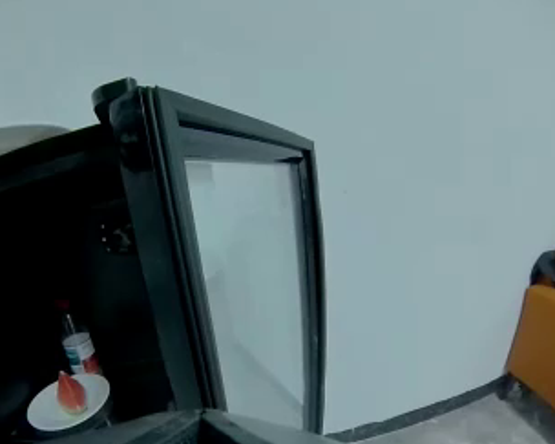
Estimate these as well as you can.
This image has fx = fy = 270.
Operator: What is the true 3D distance from the spot at (418, 342) to the spot at (437, 211)? Tell me briefly.
Robot: Straight line: 39.1cm.
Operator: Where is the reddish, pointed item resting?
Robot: On the white plate
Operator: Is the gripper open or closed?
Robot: I can't tell, because the gripper's fingers can't be clearly made out in this photo.
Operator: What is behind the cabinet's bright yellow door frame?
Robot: The door frame is black, with a pale wall behind it
